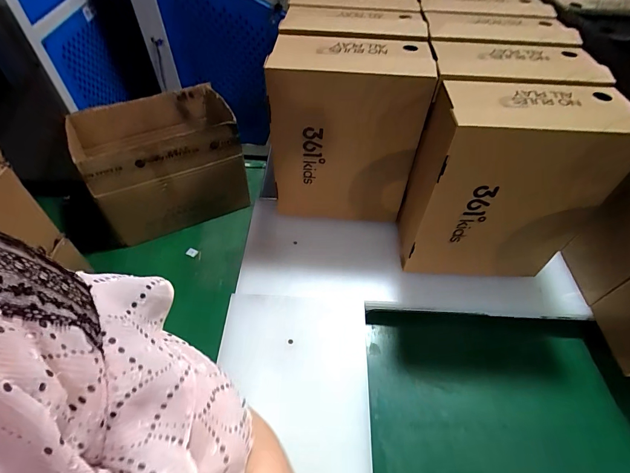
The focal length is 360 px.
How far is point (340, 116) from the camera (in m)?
0.597
